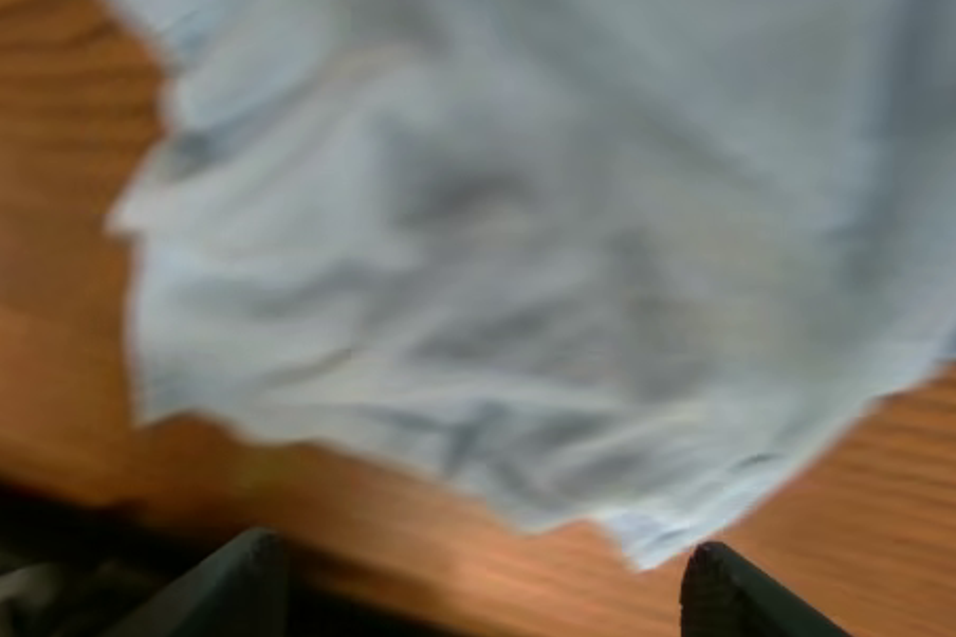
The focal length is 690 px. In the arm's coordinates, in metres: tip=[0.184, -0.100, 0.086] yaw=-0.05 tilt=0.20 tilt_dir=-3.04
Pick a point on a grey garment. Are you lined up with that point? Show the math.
Grey garment: at (586, 204)
Spot straight below the gripper: (559, 290)
Error right in the picture ~ 0.005 m
Error up in the picture ~ 0.023 m
Picture right, in the arm's axes = (cos(yaw), sin(yaw)) = (cos(-0.05), sin(-0.05)) = (0.999, -0.050)
Picture up, in the arm's axes = (-sin(yaw), cos(yaw)) = (0.050, 0.999)
Move = error right * picture right + error up * picture up = 0.005 * (0.999, -0.050) + 0.023 * (0.050, 0.999) = (0.006, 0.023) m
Target = tip + move = (0.184, -0.100) + (0.006, 0.023) = (0.190, -0.077) m
Length of the move = sqrt(0.006**2 + 0.023**2) = 0.024 m
Lined up (within 0.02 m)? 0.024 >= 0.02, so no
